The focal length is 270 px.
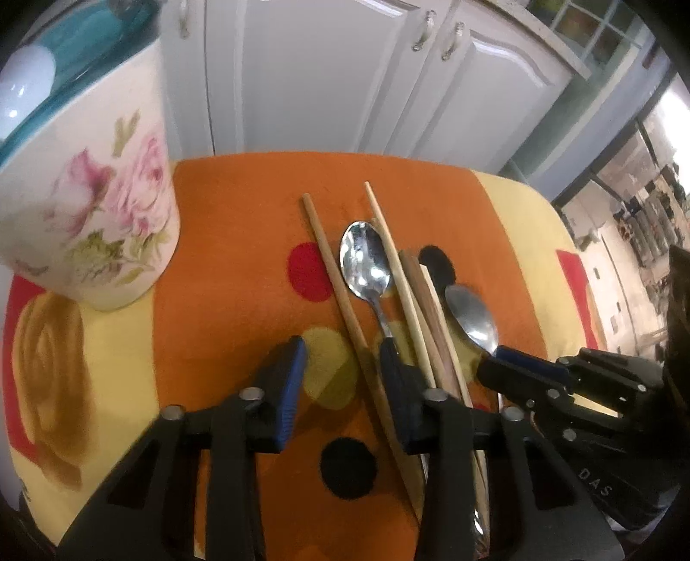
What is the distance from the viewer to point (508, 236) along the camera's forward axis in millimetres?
199

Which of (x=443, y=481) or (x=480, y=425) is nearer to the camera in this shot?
(x=443, y=481)

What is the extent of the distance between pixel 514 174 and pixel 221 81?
0.93m

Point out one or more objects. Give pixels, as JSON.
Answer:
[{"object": "tall floral container", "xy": [95, 194]}]

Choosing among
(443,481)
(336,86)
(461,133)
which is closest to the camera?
(443,481)

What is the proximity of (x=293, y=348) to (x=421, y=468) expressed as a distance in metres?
0.09

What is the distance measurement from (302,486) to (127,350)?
11.4 cm

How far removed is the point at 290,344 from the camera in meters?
0.11

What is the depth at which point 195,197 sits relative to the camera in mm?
150

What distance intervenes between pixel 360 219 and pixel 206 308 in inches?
4.25

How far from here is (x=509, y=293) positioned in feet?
0.56

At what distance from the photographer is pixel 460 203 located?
19.9cm

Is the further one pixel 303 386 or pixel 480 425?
pixel 303 386

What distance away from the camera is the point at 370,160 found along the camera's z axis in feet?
0.64

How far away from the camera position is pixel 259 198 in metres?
0.16

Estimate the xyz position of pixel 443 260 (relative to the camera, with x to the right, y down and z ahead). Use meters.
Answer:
(0.068, -0.015, 0.169)

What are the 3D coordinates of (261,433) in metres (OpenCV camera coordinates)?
(-0.023, 0.044, 0.066)

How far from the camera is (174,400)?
0.10 meters
